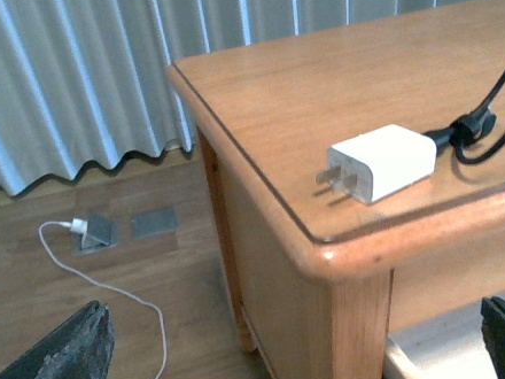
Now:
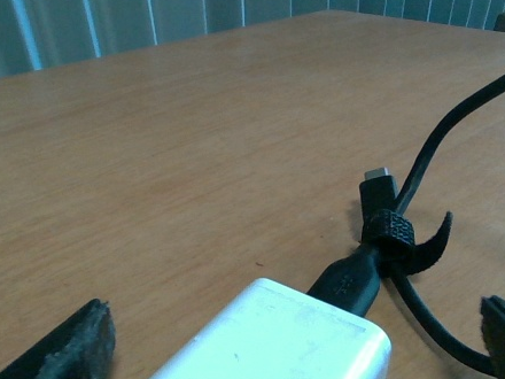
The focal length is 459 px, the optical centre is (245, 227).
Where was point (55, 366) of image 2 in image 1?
on the gripper
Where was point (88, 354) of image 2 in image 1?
on the gripper
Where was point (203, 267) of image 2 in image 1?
hidden
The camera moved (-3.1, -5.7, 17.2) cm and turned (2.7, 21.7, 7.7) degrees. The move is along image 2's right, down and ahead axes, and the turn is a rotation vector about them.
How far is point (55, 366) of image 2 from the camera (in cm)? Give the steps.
Same point in image 1: it moves with the camera, so can't triangulate
Depth by eye ≈ 7.8 cm
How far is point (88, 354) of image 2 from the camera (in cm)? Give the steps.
Same point in image 1: it moves with the camera, so can't triangulate
Depth by eye ≈ 9.0 cm
